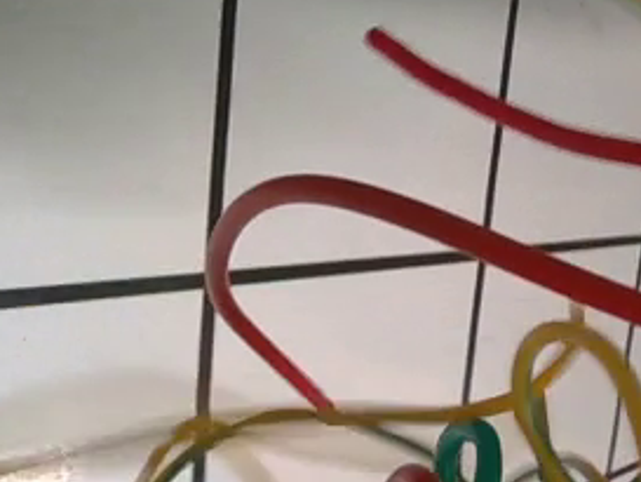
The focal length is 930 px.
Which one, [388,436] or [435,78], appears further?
[388,436]

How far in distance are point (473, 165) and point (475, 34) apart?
0.125ft

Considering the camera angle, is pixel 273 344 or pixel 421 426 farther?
pixel 421 426

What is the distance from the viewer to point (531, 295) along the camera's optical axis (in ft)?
1.001

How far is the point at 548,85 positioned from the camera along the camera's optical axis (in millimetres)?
290

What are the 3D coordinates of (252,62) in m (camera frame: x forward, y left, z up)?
(0.216, 0.015, 0.040)

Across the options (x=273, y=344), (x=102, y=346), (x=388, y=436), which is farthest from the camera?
(x=388, y=436)

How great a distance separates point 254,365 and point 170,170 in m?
0.056

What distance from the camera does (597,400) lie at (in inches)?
13.75

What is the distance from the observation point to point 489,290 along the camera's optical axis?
0.291 meters

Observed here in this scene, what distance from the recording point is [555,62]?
0.952 feet

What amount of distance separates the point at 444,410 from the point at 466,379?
0.041 ft

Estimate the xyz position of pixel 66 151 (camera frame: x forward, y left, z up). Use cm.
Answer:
(19.2, 4.9, 1.7)

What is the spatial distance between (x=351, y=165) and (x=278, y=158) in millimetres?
24

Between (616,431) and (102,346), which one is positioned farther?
(616,431)

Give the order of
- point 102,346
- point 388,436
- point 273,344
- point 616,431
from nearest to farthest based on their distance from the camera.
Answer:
point 102,346
point 273,344
point 388,436
point 616,431

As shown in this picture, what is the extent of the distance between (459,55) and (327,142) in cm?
5.2

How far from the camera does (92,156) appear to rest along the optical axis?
19.6cm

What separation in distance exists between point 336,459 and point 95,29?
13.3 centimetres

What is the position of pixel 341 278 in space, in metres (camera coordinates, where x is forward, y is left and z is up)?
(0.247, -0.006, -0.010)

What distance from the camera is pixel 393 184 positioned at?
25.3 cm

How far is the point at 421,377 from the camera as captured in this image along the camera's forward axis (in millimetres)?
277

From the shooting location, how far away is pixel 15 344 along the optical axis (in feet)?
0.632
